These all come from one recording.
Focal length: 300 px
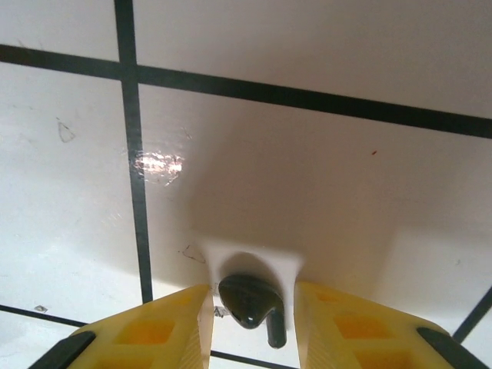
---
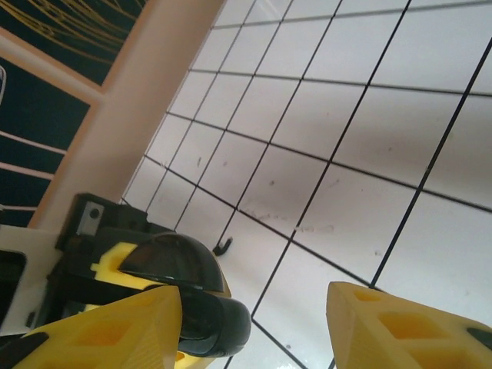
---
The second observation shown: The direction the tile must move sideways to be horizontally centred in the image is left.
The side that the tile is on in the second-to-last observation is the left.
